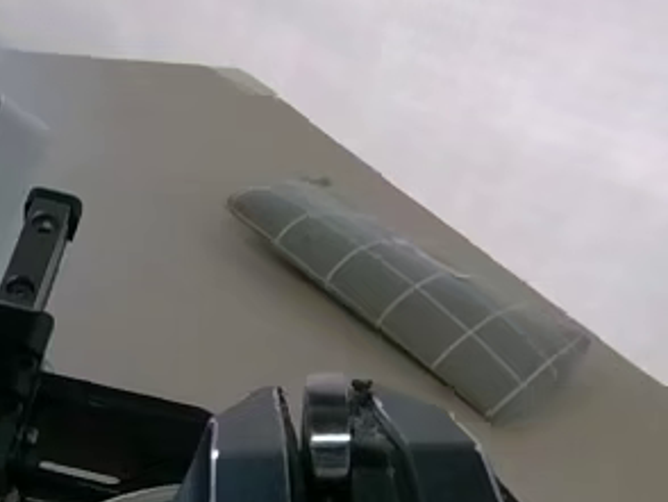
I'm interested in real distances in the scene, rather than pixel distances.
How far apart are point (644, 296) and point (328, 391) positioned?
2.518ft

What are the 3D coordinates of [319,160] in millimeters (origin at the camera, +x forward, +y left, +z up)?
(741, 13, 72)

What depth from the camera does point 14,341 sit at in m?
0.16

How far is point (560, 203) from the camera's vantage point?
2.794ft

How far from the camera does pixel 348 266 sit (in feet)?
1.72

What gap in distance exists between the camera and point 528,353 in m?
0.51

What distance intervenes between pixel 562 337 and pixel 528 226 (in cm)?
33.5

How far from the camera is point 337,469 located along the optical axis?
0.07 m

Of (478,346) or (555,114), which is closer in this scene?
(478,346)

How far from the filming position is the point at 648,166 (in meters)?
0.81

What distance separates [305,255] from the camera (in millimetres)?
533

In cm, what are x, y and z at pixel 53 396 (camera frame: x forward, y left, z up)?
(15.9, 5.1, -2.7)

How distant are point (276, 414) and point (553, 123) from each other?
807 mm

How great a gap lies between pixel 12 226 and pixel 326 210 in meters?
0.42

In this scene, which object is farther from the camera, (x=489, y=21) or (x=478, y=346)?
(x=489, y=21)

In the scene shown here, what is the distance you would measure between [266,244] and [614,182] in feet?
1.27

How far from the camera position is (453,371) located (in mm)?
493

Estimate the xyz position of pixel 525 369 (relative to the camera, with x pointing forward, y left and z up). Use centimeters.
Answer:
(49.9, -10.3, -6.5)

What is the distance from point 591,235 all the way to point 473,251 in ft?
0.63

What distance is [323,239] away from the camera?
53.5 centimetres
